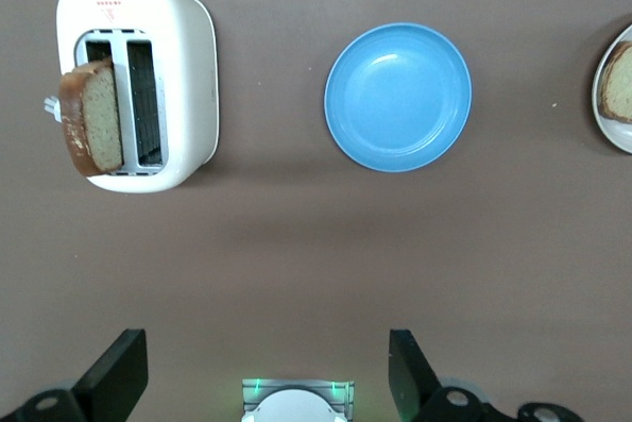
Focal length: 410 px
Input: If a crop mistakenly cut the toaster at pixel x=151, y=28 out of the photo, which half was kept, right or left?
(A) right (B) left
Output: (A)
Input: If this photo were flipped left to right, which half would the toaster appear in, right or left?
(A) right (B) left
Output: (A)
